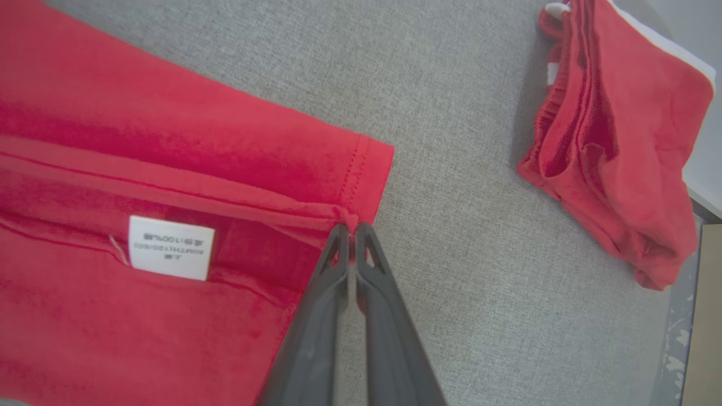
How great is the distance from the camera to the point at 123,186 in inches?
4.06

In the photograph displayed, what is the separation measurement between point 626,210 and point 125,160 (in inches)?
8.89

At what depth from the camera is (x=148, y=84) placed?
4.52 inches

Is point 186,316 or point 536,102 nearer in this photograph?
point 186,316

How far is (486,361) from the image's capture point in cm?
15.5

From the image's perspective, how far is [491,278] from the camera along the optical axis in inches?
6.13

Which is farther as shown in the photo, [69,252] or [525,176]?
[525,176]

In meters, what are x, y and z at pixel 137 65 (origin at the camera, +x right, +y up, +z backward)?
(-0.095, 0.067, -0.114)

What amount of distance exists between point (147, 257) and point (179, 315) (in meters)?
0.028

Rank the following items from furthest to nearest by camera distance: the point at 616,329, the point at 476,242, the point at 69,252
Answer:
the point at 616,329 > the point at 476,242 > the point at 69,252

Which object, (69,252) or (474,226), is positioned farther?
(474,226)

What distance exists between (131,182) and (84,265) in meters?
0.042

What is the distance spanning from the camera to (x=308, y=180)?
5.09 inches

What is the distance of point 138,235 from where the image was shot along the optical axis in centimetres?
10.4

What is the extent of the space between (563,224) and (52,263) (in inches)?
10.27

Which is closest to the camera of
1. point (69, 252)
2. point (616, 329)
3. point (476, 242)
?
point (69, 252)

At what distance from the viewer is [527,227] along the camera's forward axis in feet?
0.539

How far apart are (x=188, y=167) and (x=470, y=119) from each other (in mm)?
146

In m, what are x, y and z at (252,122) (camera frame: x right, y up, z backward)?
(-0.048, 0.044, -0.122)

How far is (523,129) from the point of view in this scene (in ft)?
0.551

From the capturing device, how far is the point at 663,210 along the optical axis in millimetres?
150

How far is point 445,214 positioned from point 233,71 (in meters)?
0.124

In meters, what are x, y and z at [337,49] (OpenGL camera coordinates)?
(-0.012, 0.087, -0.138)
